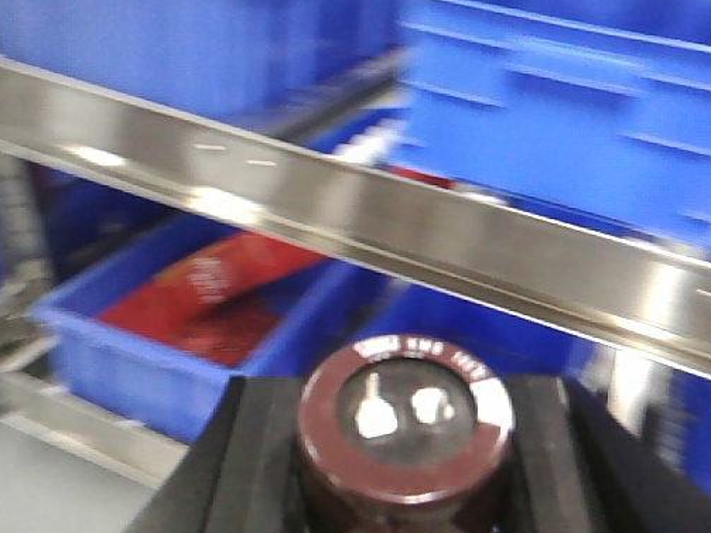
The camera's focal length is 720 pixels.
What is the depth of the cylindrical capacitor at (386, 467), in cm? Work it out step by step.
Actual span ≈ 2.3 cm
Opposite edges: (304, 467), (501, 467)
Apparent span = 501 - 304 = 197 px
Distance = focal length · actual span / apparent span = 720 · 2.3 / 197 = 8.4 cm
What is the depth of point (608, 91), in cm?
55.8
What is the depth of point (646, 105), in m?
0.55
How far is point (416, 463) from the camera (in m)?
0.08
